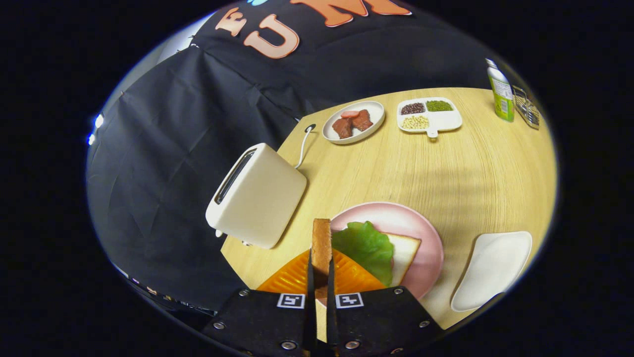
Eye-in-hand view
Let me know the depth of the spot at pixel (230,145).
The camera is separated from the spot at pixel (230,145) by 85.4cm.
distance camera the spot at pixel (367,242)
The distance between the lens and the spot at pixel (367,242) is 20.6cm.
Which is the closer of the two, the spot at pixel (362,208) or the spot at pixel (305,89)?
Weighing the spot at pixel (362,208) against the spot at pixel (305,89) for camera distance, the nearer is the spot at pixel (362,208).
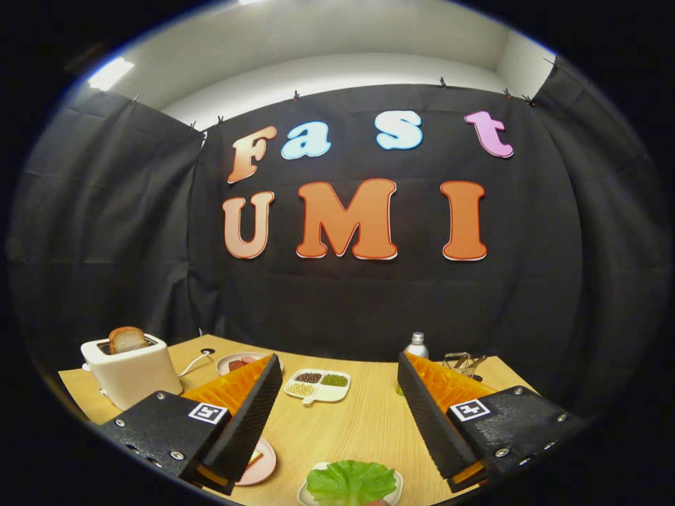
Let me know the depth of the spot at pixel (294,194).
The camera is separated from the spot at pixel (294,194) by 91.3cm.
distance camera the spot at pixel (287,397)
The distance between the lens and the spot at pixel (287,397) is 43.2cm.
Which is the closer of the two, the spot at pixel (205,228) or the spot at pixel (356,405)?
Weighing the spot at pixel (205,228) against the spot at pixel (356,405) for camera distance, the nearer is the spot at pixel (356,405).
